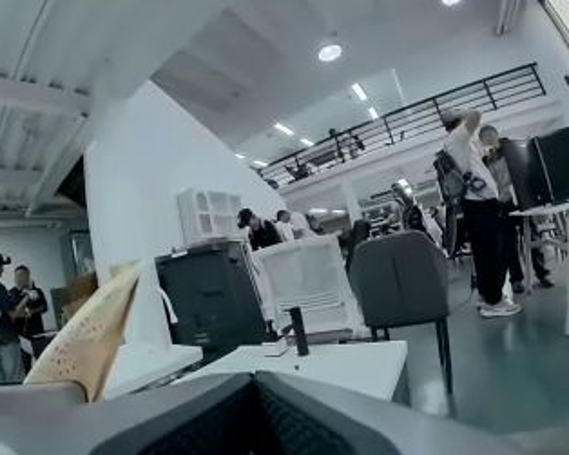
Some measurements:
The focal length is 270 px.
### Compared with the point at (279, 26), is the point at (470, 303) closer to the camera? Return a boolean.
True

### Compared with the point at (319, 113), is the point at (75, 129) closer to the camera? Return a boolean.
True

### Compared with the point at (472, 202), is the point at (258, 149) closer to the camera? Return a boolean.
False

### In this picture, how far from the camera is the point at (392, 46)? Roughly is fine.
It's 5.1 meters away.

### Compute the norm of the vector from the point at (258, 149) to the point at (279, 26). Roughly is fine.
It comes to 3.3 meters.

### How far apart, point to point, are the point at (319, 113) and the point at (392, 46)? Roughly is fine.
I get 2.3 meters.

